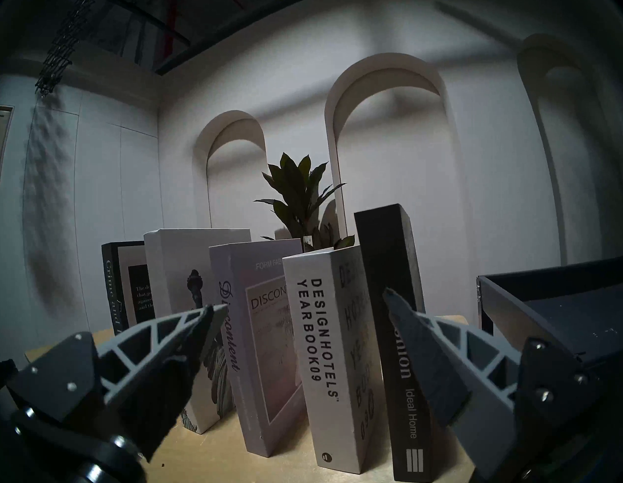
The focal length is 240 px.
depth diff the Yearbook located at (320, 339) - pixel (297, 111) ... -1.48 m
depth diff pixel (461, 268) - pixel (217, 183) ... -0.74 m
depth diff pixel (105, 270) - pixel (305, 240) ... -1.17 m
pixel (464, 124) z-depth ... 1.29 m
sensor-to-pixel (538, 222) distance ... 1.16 m
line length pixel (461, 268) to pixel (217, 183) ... 2.13 m
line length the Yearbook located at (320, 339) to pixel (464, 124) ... 1.61 m
